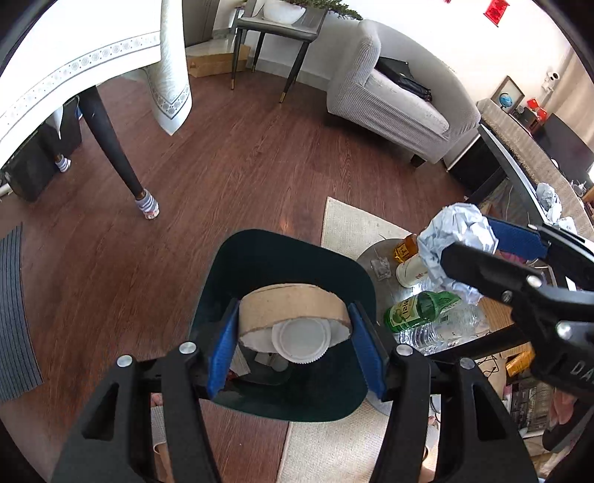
<question>Depth to the armchair at (394, 104), please. Give it in meters. Just the number.</question>
<answer>0.804</answer>
<question>Depth reading at the beige rug at (353, 227) in meters? Just the number.</question>
<answer>0.751</answer>
<question>Estimate how far the white plastic lid at (300, 340) lies from the armchair at (394, 104) in the physical scene. Give it in meters. Just the number.</question>
<answer>1.069</answer>
<question>Measure the beige rug at (353, 227) to the brown cardboard tape roll at (293, 307), straight line. Give it in meters. Just the number.</question>
<answer>0.689</answer>
